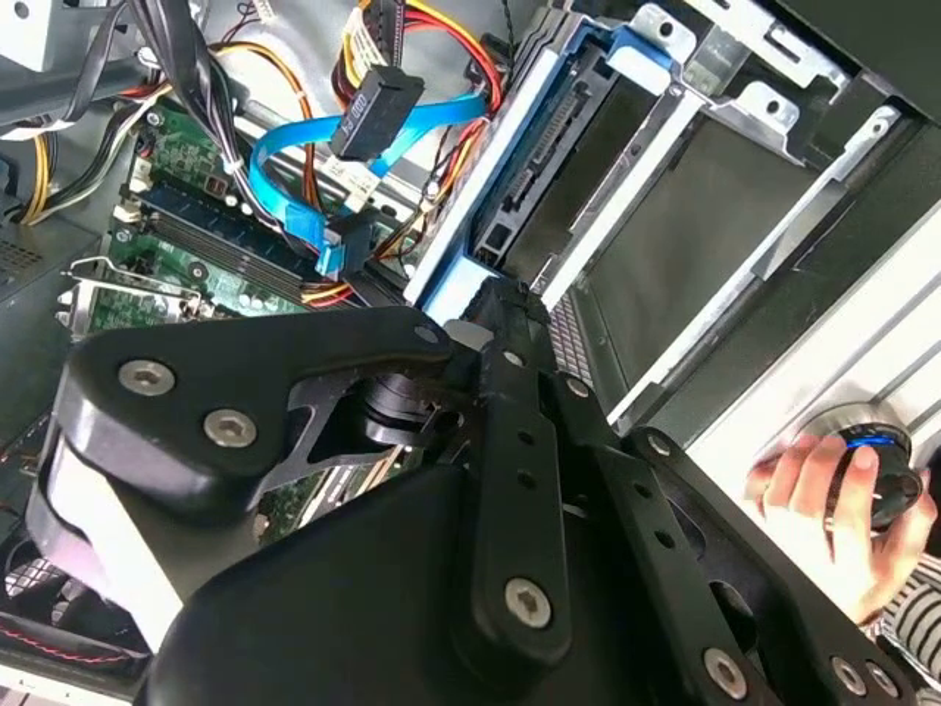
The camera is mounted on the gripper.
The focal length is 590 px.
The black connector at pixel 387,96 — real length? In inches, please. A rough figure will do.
1 in
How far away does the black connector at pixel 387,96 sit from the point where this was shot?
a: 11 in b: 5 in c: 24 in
b
